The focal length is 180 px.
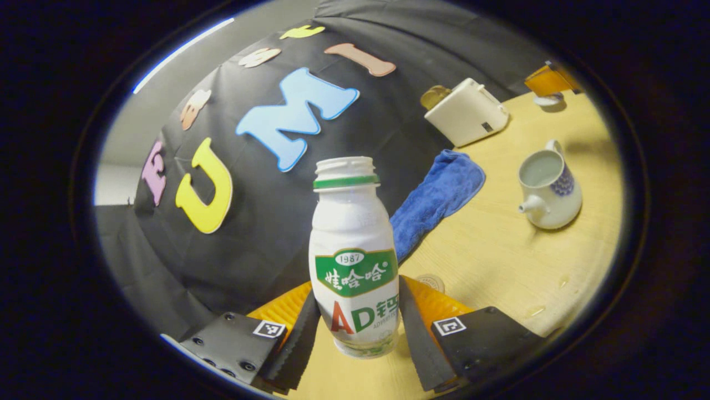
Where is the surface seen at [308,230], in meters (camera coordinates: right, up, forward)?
(-0.130, -0.090, 0.473)

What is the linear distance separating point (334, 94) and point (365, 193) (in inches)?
20.14

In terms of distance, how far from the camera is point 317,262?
9.3 cm

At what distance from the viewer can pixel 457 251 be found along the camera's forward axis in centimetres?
23.2

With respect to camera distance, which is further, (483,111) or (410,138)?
(410,138)

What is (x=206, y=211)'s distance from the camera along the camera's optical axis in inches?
17.01

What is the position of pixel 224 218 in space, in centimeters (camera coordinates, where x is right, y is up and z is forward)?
(-41.2, -6.0, 44.2)

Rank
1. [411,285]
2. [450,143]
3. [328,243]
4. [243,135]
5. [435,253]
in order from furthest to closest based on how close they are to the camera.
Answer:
1. [450,143]
2. [243,135]
3. [435,253]
4. [411,285]
5. [328,243]

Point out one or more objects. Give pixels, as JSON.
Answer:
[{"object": "open teapot", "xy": [549, 186]}, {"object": "uncapped water bottle", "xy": [353, 261]}]

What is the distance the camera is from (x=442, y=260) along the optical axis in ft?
0.81

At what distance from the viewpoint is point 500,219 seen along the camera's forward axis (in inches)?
7.74

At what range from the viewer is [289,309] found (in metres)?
0.09

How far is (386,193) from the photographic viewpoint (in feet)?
1.61

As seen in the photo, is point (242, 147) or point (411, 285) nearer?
point (411, 285)

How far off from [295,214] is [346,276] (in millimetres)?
412

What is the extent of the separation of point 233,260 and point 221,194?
0.25 metres

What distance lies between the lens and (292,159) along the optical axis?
446mm

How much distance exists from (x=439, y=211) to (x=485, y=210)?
0.339 ft
